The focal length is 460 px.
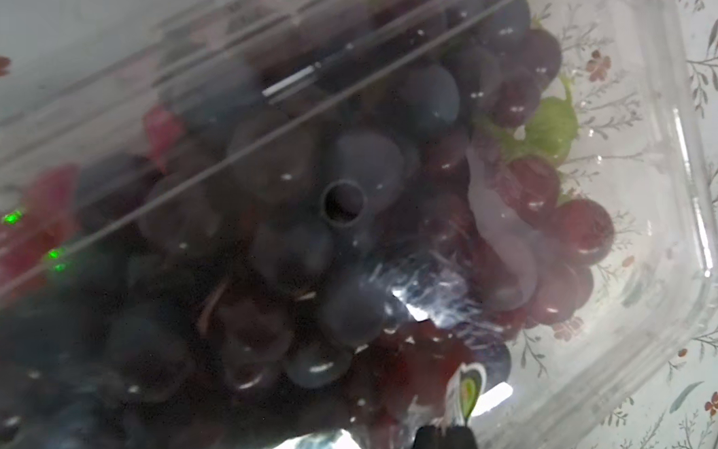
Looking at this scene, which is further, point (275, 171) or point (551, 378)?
point (551, 378)

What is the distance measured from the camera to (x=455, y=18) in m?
0.113

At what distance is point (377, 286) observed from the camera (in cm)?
11.2

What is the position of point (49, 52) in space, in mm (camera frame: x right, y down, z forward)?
(-89, -48, 152)

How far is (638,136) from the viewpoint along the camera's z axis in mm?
213

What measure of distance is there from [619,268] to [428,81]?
0.187 m

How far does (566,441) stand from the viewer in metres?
0.258

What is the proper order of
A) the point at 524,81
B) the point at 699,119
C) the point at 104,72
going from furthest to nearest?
1. the point at 699,119
2. the point at 104,72
3. the point at 524,81

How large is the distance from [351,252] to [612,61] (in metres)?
0.171

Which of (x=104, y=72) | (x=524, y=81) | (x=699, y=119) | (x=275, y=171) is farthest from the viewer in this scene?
(x=699, y=119)

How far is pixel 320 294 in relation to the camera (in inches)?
4.21

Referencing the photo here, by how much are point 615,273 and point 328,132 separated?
205 millimetres

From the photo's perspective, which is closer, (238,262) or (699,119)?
(238,262)

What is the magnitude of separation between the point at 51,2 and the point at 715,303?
358 mm

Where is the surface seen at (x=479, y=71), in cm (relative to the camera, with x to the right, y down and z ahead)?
(3.3, -3.9, 11.9)

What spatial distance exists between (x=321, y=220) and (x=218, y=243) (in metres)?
0.021

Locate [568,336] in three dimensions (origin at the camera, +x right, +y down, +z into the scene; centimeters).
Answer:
(11.6, 5.7, 23.7)

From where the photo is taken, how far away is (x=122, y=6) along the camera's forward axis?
0.500ft

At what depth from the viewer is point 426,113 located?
110 mm

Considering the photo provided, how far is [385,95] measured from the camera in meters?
0.106

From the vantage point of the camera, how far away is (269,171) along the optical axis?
0.322ft

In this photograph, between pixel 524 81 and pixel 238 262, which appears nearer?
pixel 238 262

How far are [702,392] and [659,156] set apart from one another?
0.174 m
